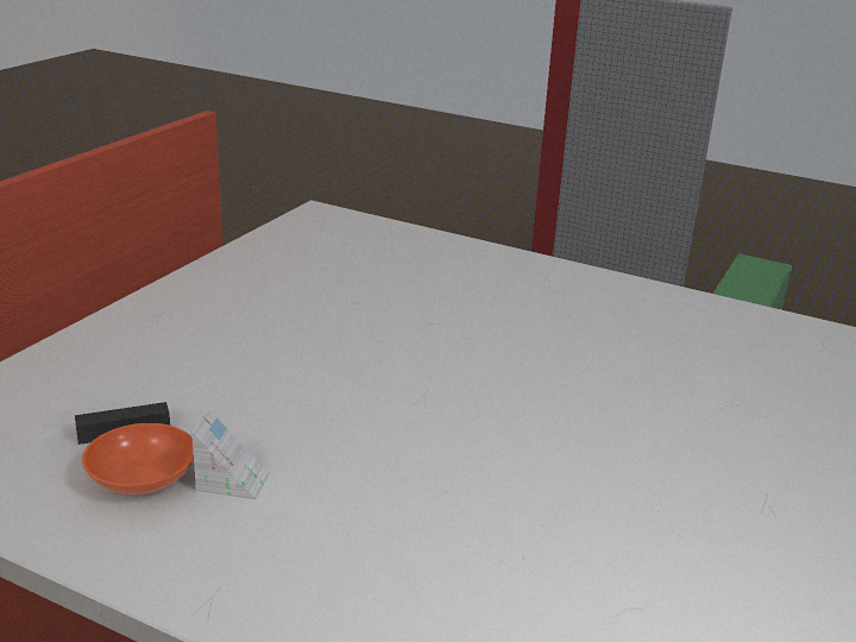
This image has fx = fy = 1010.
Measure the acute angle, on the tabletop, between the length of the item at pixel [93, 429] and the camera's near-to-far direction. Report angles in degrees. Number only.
68
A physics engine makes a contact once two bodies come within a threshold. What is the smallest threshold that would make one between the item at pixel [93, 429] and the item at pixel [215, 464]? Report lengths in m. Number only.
0.09
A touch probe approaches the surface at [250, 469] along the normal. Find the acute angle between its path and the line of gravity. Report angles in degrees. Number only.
48
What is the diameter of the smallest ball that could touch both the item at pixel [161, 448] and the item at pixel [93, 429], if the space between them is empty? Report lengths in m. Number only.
0.02
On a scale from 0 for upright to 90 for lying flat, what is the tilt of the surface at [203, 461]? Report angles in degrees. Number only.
0
